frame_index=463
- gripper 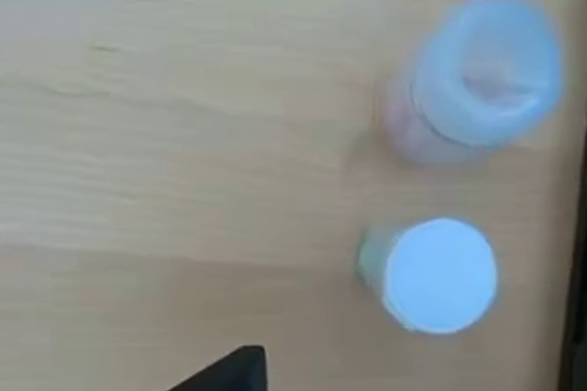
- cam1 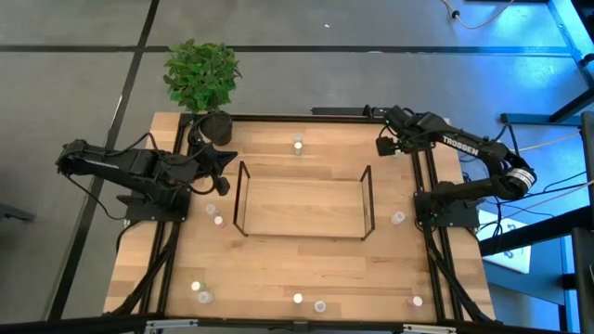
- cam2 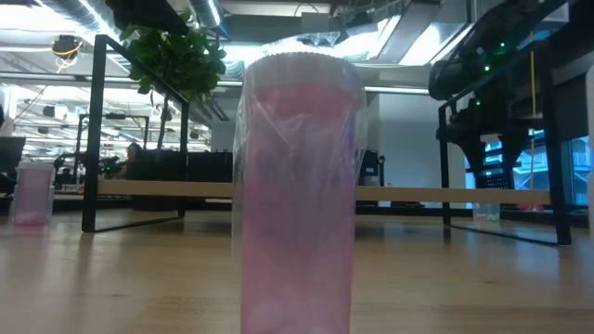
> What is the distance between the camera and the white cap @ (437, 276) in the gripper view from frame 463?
roughly 131mm
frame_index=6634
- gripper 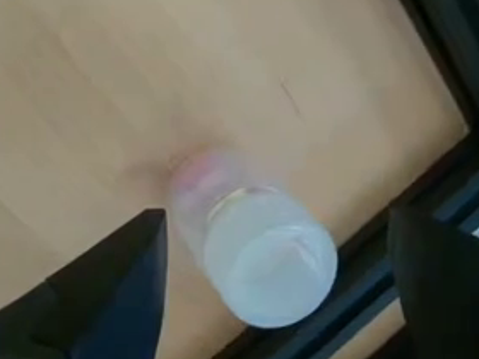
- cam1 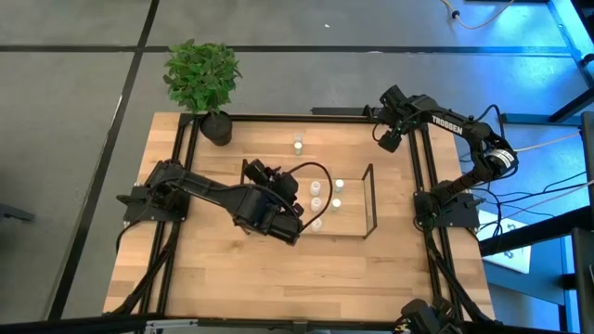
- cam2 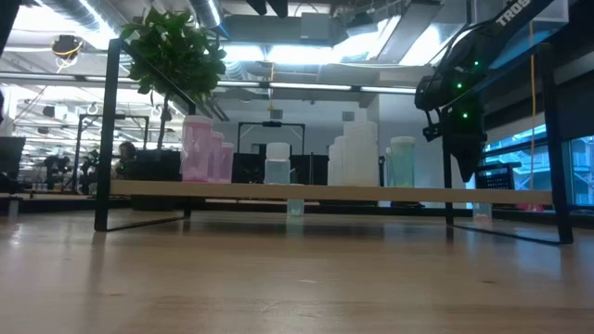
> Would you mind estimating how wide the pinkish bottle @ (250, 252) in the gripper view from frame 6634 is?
roughly 30mm
